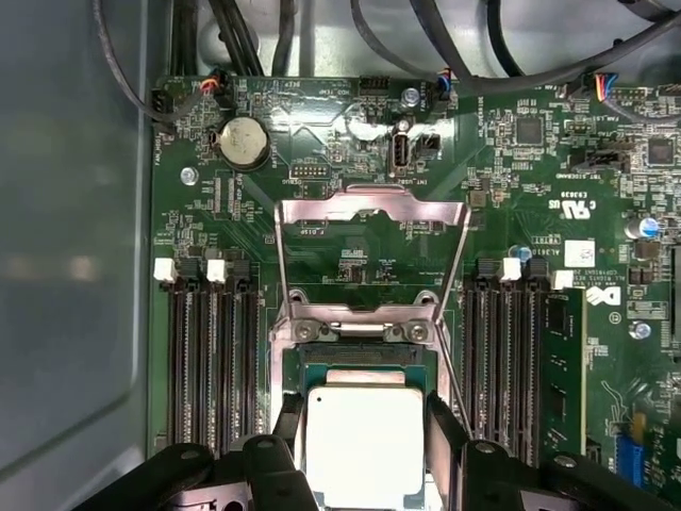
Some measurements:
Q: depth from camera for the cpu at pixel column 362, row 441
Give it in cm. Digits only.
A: 14.6
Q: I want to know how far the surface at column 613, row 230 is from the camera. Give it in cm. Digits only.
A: 18.1
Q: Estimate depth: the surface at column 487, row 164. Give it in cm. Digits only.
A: 18.2
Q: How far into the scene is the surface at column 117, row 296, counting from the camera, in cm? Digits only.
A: 15.8
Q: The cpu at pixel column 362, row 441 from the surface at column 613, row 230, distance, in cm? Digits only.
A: 13.9
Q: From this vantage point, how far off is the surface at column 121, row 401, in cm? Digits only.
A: 16.2
